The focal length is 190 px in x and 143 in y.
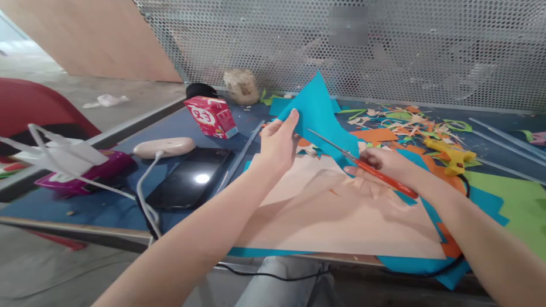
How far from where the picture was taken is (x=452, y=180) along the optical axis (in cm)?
27.4

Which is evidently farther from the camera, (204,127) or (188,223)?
(204,127)

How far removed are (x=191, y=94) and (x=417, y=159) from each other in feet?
2.070

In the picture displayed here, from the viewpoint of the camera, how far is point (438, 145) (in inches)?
13.10

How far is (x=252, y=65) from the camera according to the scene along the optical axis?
624 millimetres

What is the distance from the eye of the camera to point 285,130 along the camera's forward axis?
255 mm

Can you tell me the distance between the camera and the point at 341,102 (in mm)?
593

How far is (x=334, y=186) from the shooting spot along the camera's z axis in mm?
298

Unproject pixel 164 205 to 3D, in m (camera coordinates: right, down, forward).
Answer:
(-0.154, 0.102, 0.326)

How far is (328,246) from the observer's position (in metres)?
0.226

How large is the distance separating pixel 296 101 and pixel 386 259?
29.5 centimetres

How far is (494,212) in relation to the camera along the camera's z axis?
0.700ft

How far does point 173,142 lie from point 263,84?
1.228 feet

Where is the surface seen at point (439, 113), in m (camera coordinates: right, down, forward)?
(0.520, -0.168, 0.476)

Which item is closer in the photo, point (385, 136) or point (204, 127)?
point (385, 136)

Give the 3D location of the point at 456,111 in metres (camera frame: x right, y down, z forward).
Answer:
(0.595, -0.185, 0.482)

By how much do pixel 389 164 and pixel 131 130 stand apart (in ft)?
2.045

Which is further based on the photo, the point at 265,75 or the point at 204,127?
the point at 265,75

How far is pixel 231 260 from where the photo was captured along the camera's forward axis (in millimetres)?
984

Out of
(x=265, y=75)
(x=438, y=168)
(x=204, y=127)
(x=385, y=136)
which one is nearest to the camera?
(x=438, y=168)

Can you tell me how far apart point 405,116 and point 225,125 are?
478mm

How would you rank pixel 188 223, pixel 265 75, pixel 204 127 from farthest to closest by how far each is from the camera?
pixel 265 75, pixel 204 127, pixel 188 223

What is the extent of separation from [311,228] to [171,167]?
297mm
